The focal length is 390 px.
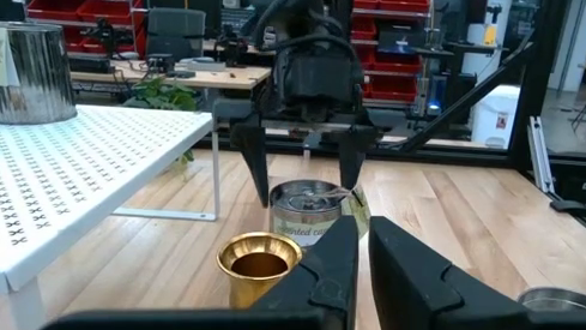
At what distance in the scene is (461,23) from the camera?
13.175ft

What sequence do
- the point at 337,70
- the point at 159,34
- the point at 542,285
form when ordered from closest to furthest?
1. the point at 337,70
2. the point at 542,285
3. the point at 159,34

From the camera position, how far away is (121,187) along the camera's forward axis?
10.52 inches

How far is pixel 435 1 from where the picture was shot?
13.506ft

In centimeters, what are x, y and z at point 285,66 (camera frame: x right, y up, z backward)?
(-0.6, 9.3, -37.1)

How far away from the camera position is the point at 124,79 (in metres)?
2.075

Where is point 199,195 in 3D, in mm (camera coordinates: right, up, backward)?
(-134, -44, -579)

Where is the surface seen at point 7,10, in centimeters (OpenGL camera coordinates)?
(-312.9, 170.5, -457.7)

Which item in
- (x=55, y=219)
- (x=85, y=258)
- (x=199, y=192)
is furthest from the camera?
(x=199, y=192)

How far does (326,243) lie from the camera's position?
0.086 m

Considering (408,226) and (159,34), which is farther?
(159,34)

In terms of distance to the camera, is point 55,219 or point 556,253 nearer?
point 55,219

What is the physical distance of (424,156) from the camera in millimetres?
740

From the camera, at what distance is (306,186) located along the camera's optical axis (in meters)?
0.388

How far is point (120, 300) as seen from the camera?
0.362m

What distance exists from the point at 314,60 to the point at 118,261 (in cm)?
29.0

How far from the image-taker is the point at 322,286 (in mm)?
66

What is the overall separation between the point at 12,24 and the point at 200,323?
45.8 centimetres

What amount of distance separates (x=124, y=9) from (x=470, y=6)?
12.197 ft

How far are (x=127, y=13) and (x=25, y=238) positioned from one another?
498.7 cm

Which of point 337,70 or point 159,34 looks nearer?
point 337,70

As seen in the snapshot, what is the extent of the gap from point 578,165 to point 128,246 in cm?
78.1

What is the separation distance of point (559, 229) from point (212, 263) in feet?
1.506
